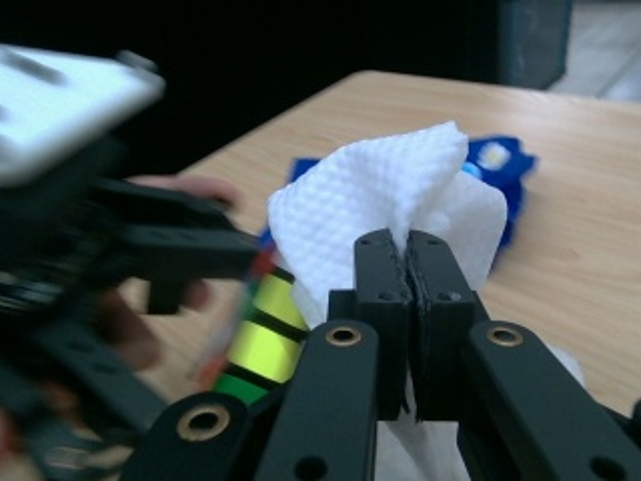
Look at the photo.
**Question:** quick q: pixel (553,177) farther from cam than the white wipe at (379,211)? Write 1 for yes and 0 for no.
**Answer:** 1

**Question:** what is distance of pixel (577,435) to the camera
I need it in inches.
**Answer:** 1.9

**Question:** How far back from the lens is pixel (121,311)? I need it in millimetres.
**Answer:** 194

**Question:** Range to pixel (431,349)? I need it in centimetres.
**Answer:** 7.3

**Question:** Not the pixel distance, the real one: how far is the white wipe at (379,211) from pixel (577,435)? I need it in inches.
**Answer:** 2.6

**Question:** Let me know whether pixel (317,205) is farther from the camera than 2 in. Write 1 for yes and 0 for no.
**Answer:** 1

